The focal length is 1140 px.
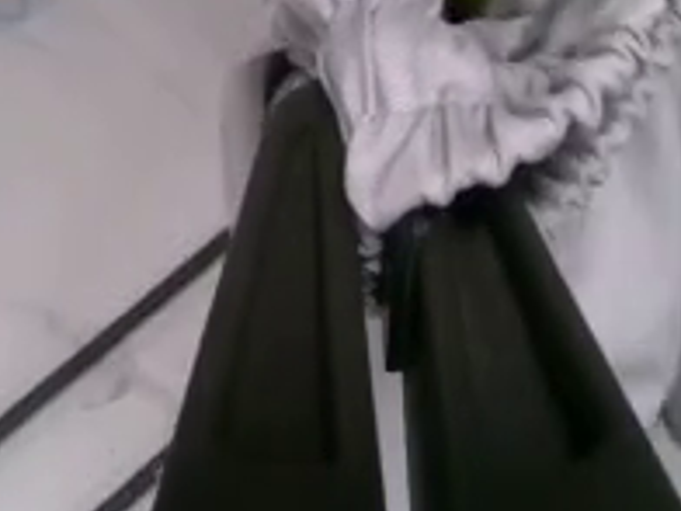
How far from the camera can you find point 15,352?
3.784ft

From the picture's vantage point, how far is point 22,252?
4.000 feet

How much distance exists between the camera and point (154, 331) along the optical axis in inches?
45.23

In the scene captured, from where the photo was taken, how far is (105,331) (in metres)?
1.138

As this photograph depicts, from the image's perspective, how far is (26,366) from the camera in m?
1.145

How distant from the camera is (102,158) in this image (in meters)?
1.280

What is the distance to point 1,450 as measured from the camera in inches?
43.17

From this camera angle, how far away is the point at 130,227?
122.5 cm
